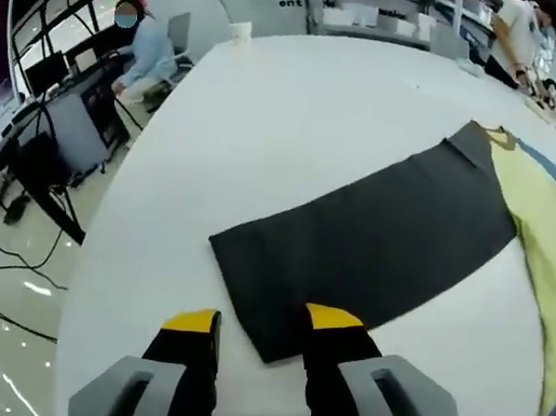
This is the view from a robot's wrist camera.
deeper of the flat rectangular template at (x=369, y=237) and the white table at (x=272, y=108) ... white table
true distance the surface at (x=90, y=96) to the white table at (x=272, y=108) (cm) ... 179.3
the person at (x=145, y=49) depth (cm) ... 114.2
Distance (the person at (x=145, y=49), the surface at (x=203, y=33)) (cm) ... 73.8
the surface at (x=203, y=33) distance to camera (cm) ... 161.8
the surface at (x=369, y=310) z-depth (cm) ... 12.2
